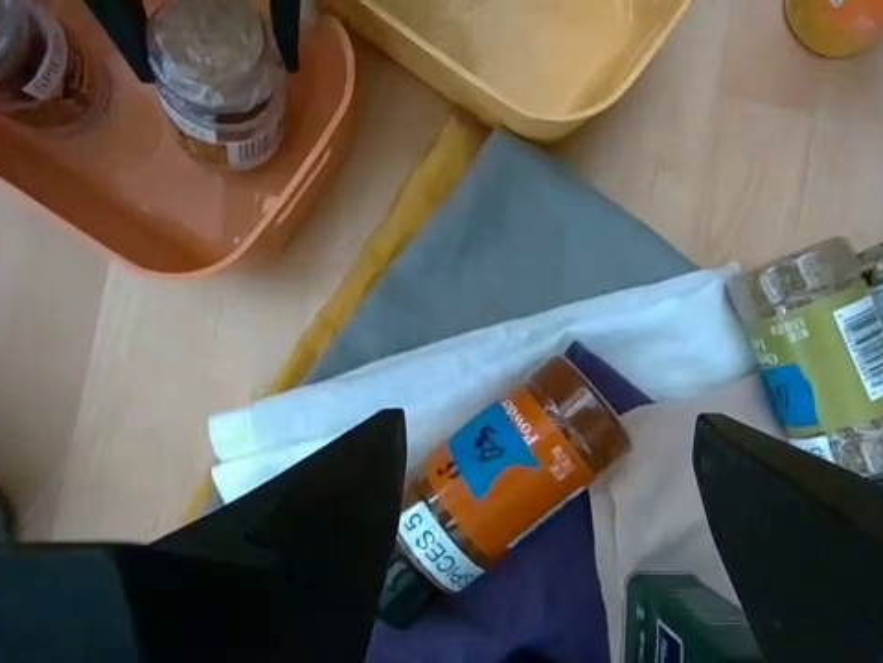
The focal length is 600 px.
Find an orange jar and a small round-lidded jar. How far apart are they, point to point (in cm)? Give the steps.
Orange jar: at (519, 461), depth: about 19.8 cm
Small round-lidded jar: at (212, 46), depth: about 18.1 cm
Difference across the image: about 16.1 cm
Depth difference = 19.8 - 18.1 = 1.7 cm
Straight-line distance = sqrt(difference across the image^2 + depth difference^2) = sqrt(16.1^2 + 1.7^2) = 16.2 cm
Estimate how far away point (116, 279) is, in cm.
24.1
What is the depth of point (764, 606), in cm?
8.3
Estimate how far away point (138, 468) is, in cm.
24.1
